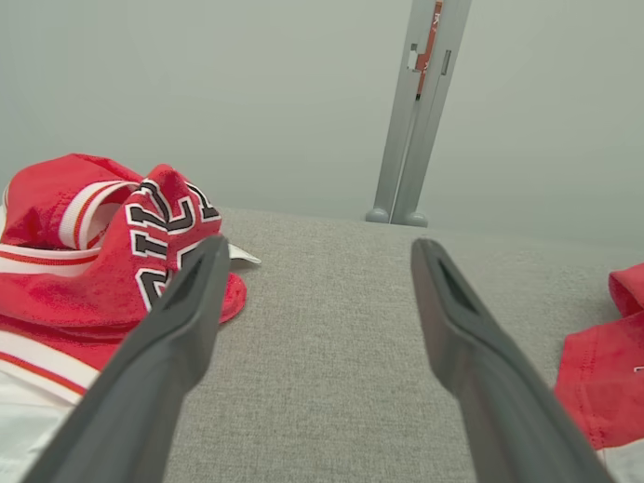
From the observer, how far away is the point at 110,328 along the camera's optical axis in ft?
0.736

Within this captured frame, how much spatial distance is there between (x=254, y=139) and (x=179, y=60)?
155 mm

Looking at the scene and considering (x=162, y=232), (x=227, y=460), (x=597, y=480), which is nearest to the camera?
(x=597, y=480)

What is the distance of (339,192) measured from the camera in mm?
748

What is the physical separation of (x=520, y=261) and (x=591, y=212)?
1.494ft

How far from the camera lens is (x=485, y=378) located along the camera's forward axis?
0.243 feet

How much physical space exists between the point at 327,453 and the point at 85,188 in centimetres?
19.4

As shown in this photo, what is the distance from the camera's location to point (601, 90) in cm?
67.4

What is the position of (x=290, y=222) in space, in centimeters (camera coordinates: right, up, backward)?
(-3.0, 1.8, -43.2)

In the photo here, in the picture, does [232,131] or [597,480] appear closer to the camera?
[597,480]

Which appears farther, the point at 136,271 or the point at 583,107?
the point at 583,107

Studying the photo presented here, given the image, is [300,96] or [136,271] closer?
[136,271]

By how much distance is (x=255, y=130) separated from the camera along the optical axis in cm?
69.2

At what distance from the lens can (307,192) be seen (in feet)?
2.449

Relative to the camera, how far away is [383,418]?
0.243 m

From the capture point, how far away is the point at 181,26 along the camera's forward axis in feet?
2.020

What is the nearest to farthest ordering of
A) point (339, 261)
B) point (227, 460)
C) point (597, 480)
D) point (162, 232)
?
point (597, 480) < point (227, 460) < point (162, 232) < point (339, 261)

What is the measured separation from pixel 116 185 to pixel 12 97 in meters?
0.565

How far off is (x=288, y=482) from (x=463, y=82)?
0.613 meters

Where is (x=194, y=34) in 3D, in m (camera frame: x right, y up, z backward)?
(-0.178, 0.291, -0.621)

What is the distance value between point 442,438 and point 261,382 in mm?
100

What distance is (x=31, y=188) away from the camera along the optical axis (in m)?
0.259

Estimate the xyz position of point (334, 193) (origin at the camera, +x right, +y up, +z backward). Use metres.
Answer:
(0.020, 0.081, -0.749)
